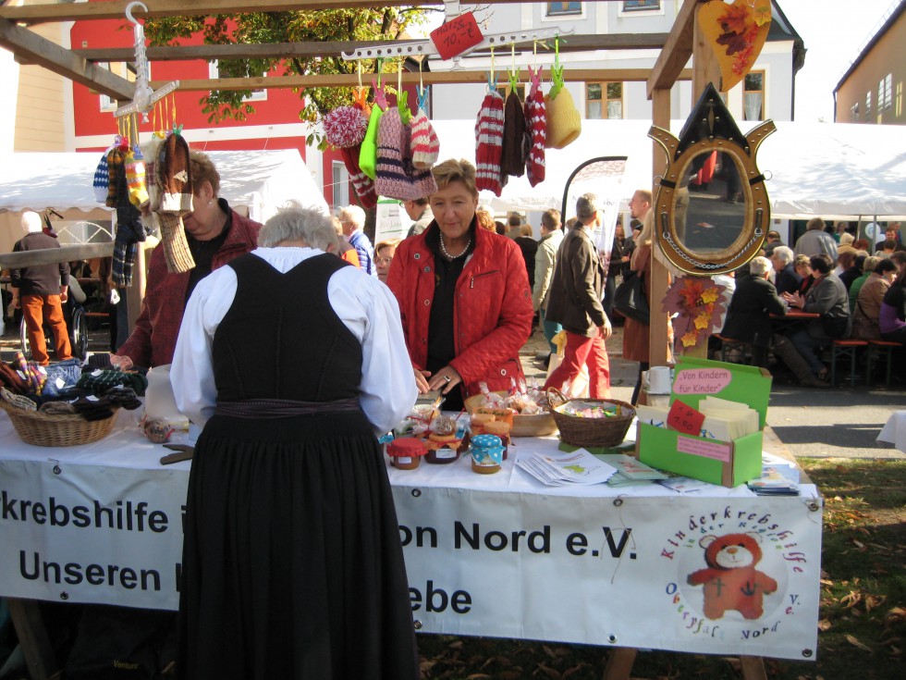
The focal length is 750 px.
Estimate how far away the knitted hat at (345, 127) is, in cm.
338.5
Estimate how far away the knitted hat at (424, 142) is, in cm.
325.4
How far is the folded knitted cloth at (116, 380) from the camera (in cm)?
283.8
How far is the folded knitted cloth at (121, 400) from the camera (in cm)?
275.6
